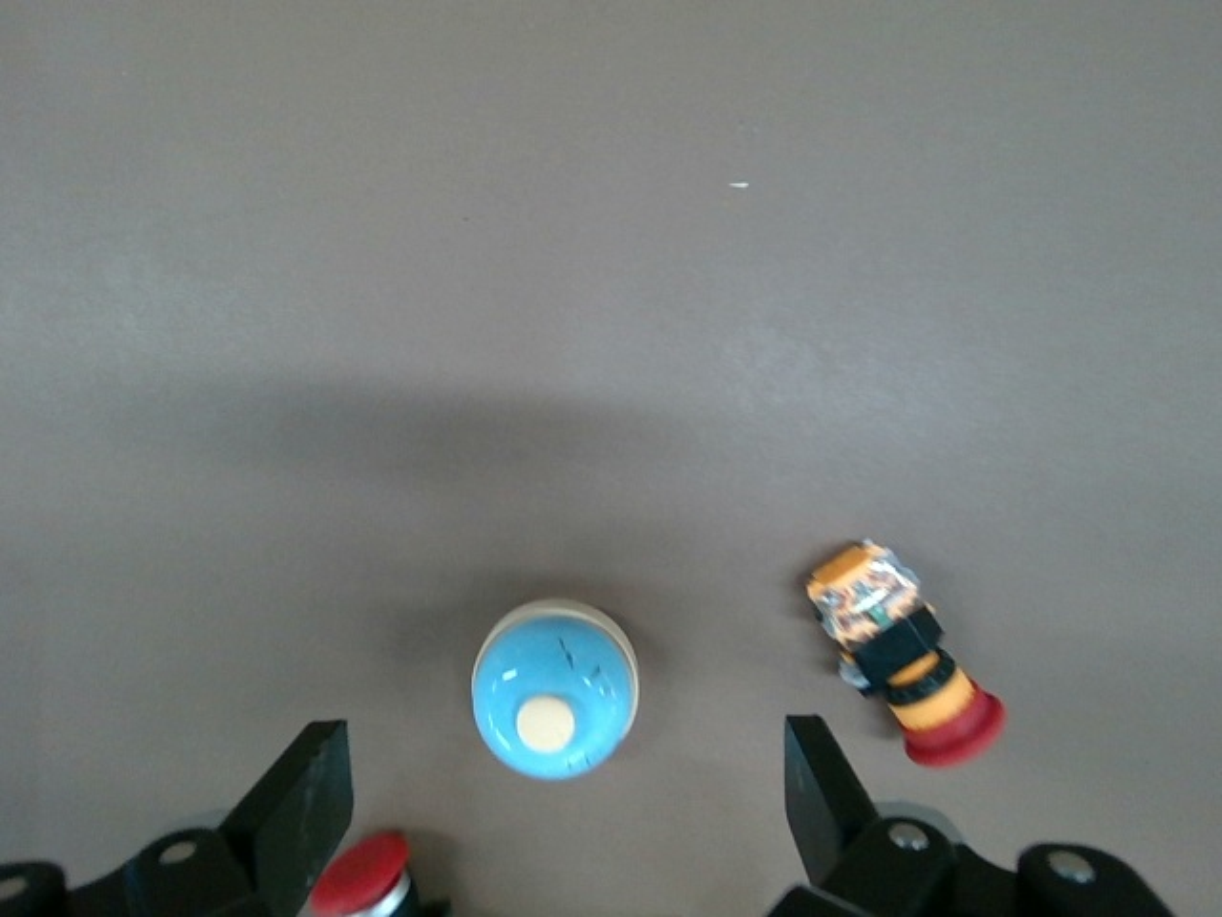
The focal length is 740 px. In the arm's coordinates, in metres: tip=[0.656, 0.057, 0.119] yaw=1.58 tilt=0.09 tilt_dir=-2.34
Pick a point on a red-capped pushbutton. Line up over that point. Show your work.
Red-capped pushbutton: at (367, 874)
Going straight down, the gripper lands at: (605, 598)
Error right in the picture ~ -0.090 m
Error up in the picture ~ -0.100 m
Picture right, in the arm's axes = (cos(yaw), sin(yaw)) = (cos(1.58), sin(1.58)) = (-0.009, 1.000)
Picture up, in the arm's axes = (-sin(yaw), cos(yaw)) = (-1.000, -0.009)
Move = error right * picture right + error up * picture up = -0.090 * (-0.009, 1.000) + (-0.100) * (-1.000, -0.009) = (0.101, -0.089) m
Target = tip + move = (0.656, 0.057) + (0.101, -0.089) = (0.757, -0.032) m
Distance to move = sqrt(0.101**2 + (-0.089)**2) = 0.135 m
Already lined up (within 0.02 m)? 0.135 >= 0.02, so no
